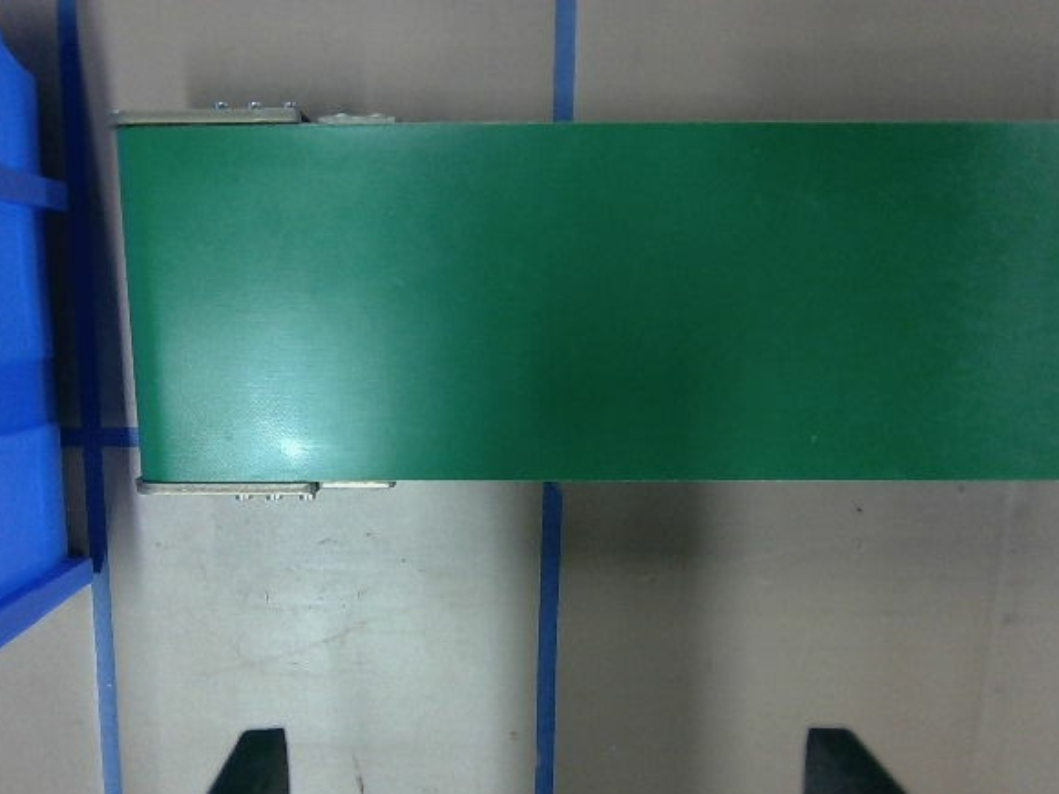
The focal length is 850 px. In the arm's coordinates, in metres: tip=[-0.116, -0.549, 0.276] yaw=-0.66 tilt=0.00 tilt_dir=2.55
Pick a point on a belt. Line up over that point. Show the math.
Belt: at (594, 302)
Going straight down, the gripper lands at: (518, 490)
Offset right in the picture ≈ 0.032 m
Offset up in the picture ≈ 0.092 m
Picture right, in the arm's axes = (cos(yaw), sin(yaw)) = (cos(-0.66), sin(-0.66)) = (0.790, -0.613)
Picture up, in the arm's axes = (-sin(yaw), cos(yaw)) = (0.613, 0.790)
Move = offset right × picture right + offset up × picture up = 0.032 × (0.790, -0.613) + 0.092 × (0.613, 0.790) = (0.082, 0.053) m
Goal = tip + move = (-0.116, -0.549) + (0.082, 0.053) = (-0.034, -0.496) m
Length of the move = √(0.082² + 0.053²) = 0.098 m
Already lined up (within 0.02 m)? 0.098 ≥ 0.02, so no
